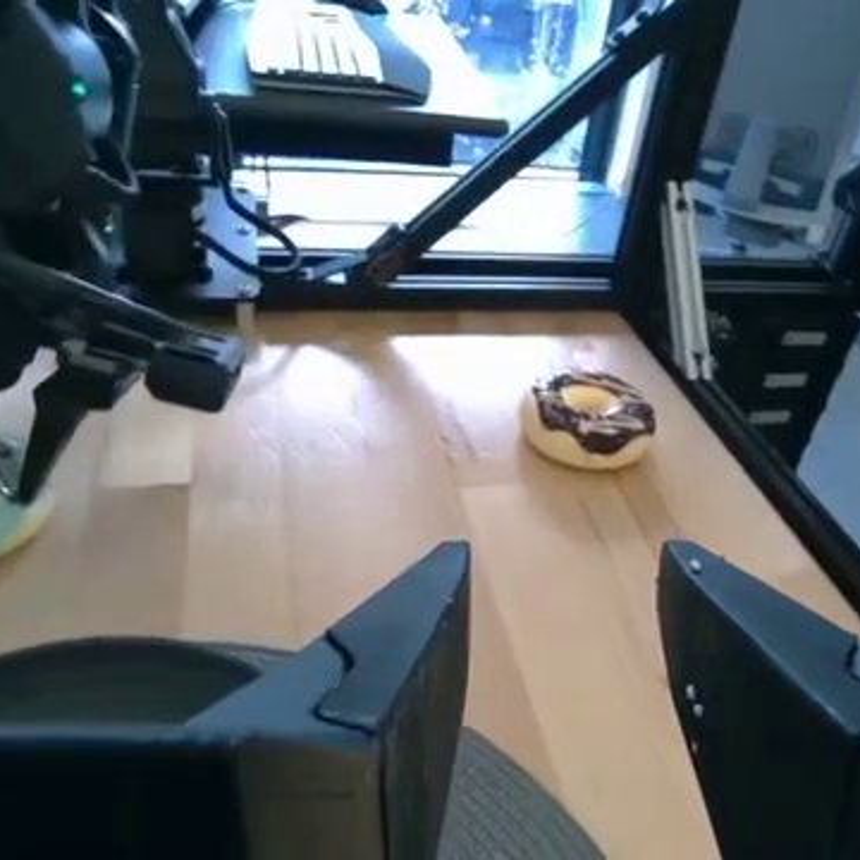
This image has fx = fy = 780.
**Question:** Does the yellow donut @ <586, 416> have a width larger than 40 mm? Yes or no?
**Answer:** yes

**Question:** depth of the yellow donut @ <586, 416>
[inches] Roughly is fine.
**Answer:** 18

